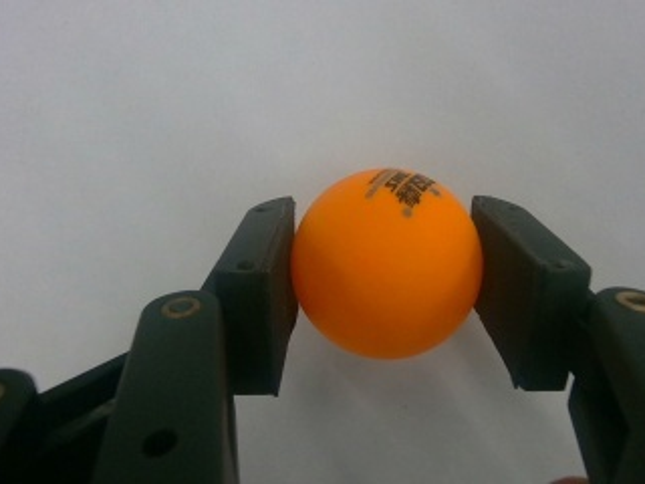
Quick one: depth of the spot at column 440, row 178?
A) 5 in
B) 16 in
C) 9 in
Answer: A
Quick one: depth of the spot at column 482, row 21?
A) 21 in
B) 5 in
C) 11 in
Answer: B
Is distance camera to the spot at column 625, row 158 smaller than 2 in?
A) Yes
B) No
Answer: B
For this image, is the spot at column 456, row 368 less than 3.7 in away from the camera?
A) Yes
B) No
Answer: B
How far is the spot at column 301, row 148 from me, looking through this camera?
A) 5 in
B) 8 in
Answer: A
